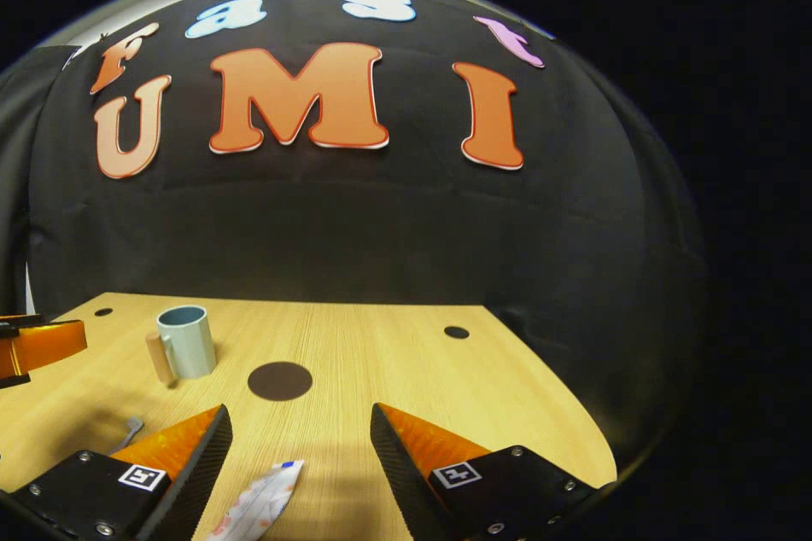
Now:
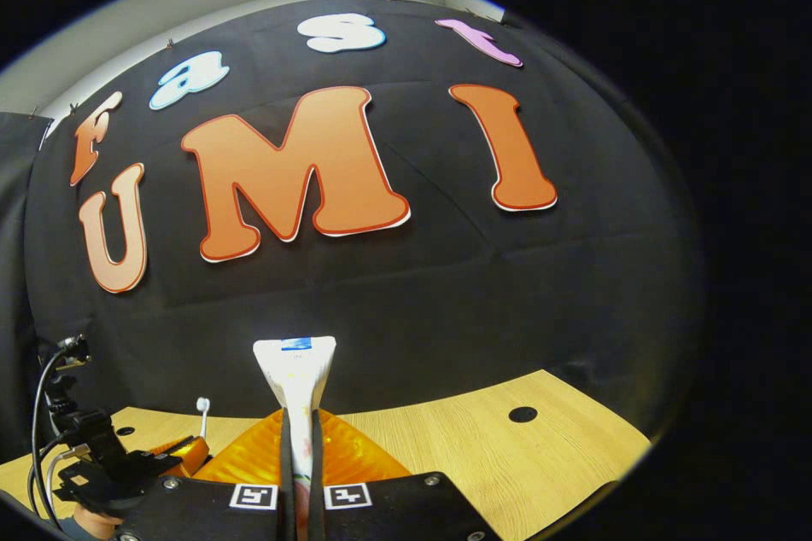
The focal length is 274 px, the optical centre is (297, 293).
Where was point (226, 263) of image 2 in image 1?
[229, 154]
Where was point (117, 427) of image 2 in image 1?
[97, 307]
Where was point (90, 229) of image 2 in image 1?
[103, 127]
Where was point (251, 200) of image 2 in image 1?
[262, 111]
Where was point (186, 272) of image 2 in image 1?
[190, 161]
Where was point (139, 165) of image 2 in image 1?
[167, 77]
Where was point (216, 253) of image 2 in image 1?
[222, 146]
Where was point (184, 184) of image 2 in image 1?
[203, 95]
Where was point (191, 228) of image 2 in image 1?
[204, 127]
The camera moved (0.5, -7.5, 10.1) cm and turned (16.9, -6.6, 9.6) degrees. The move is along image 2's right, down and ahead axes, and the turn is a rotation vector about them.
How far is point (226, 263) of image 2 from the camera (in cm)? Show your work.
Match in image 1: (229, 154)
Lens distortion: too large to triangulate
Depth by eye ≈ 44.9 cm
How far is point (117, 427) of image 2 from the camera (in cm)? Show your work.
Match in image 1: (97, 307)
Lens distortion: too large to triangulate
Depth by eye ≈ 48.9 cm
